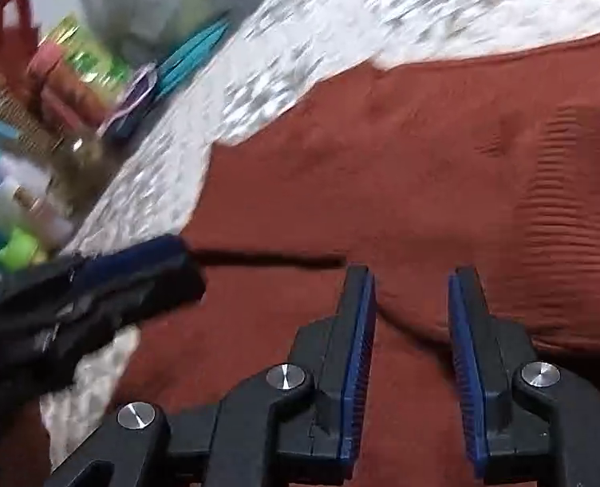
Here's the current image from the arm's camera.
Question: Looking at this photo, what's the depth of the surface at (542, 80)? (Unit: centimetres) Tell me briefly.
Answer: The surface at (542, 80) is at a depth of 22.5 centimetres.

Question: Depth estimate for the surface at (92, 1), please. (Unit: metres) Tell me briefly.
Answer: Relative to the camera, the surface at (92, 1) sits at a depth of 0.856 metres.

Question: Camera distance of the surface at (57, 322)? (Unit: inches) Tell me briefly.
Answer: Along the camera's viewing axis, the surface at (57, 322) is 6.3 inches out.

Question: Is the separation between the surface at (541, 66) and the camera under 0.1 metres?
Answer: no

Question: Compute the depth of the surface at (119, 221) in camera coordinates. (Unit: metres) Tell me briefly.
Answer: The distance from the camera to the surface at (119, 221) is 0.498 metres.

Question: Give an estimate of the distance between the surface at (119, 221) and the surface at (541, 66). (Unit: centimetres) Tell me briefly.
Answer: The distance from the surface at (119, 221) to the surface at (541, 66) is 42.6 centimetres.

